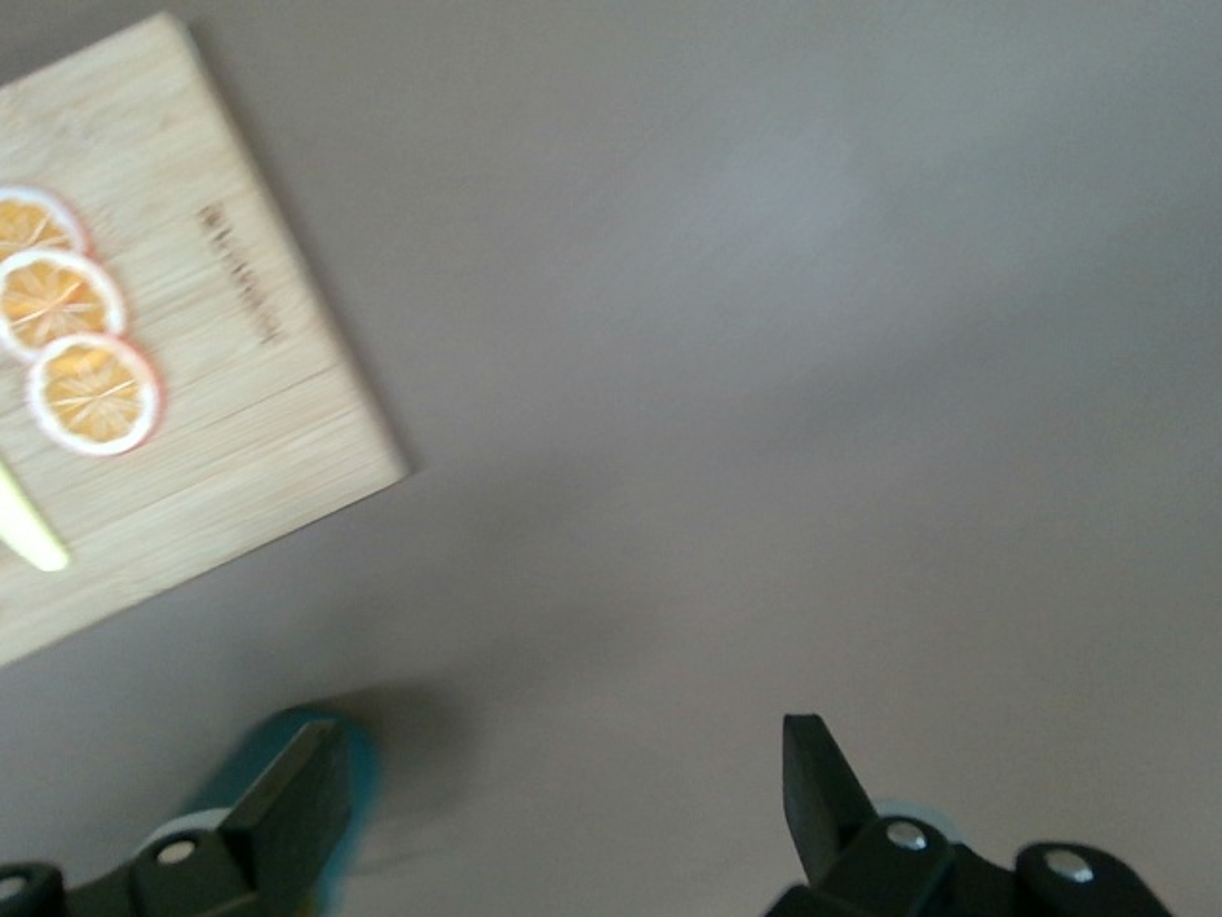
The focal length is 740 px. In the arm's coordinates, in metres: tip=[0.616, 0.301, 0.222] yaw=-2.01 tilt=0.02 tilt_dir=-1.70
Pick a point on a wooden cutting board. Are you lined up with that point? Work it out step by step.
Wooden cutting board: at (270, 440)
Where the gripper would land: (583, 528)
Offset right in the image ≈ -0.151 m
Offset up in the image ≈ 0.051 m
Image right, in the arm's axes = (cos(yaw), sin(yaw)) = (cos(-2.01), sin(-2.01)) = (-0.425, -0.905)
Image up, in the arm's axes = (-sin(yaw), cos(yaw)) = (0.905, -0.425)
Move = offset right × image right + offset up × image up = -0.151 × (-0.425, -0.905) + 0.051 × (0.905, -0.425) = (0.110, 0.115) m
Goal = tip + move = (0.616, 0.301) + (0.110, 0.115) = (0.726, 0.416) m
Length of the move = √(0.110² + 0.115²) = 0.159 m
Lined up (within 0.02 m)? 0.159 ≥ 0.02, so no
